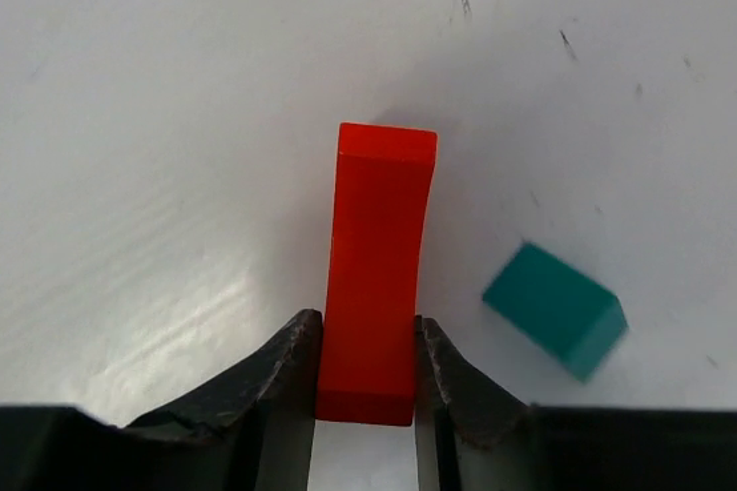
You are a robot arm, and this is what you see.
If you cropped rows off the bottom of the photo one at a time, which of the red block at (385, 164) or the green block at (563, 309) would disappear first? the green block
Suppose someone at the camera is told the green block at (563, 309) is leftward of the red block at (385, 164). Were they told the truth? no
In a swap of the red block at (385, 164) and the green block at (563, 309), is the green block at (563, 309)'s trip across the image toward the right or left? left
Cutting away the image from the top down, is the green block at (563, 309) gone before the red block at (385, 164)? no
